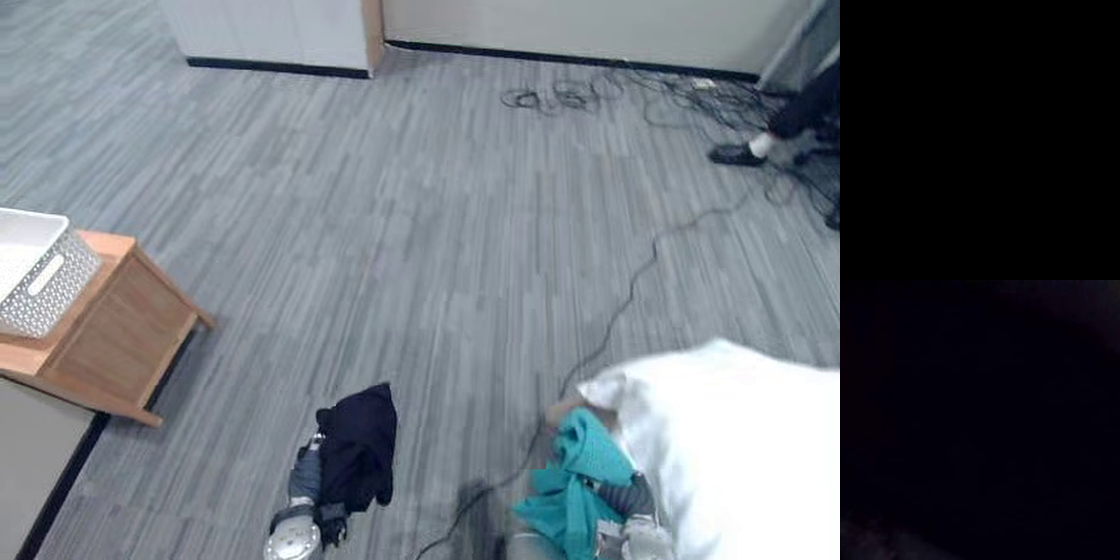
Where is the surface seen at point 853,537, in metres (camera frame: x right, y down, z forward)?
(-0.039, 0.036, 0.056)

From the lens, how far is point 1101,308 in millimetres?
59

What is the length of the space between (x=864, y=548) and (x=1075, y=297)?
10.7 centimetres

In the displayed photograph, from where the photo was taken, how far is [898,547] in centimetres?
5.5

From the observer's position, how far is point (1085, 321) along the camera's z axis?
0.066 metres

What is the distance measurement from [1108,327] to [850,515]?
11.0 cm

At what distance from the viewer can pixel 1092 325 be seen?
6.5cm

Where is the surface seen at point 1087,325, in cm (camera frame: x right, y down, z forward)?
(4.1, -3.6, 6.5)

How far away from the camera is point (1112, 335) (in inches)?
2.40

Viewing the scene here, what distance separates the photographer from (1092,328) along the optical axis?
0.064 metres

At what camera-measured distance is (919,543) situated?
5.7 centimetres

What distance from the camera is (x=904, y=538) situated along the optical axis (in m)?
0.057

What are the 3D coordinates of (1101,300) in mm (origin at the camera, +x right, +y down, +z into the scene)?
(38, -38, 54)

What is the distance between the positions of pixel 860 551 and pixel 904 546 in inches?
0.48

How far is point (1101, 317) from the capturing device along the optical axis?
62 mm
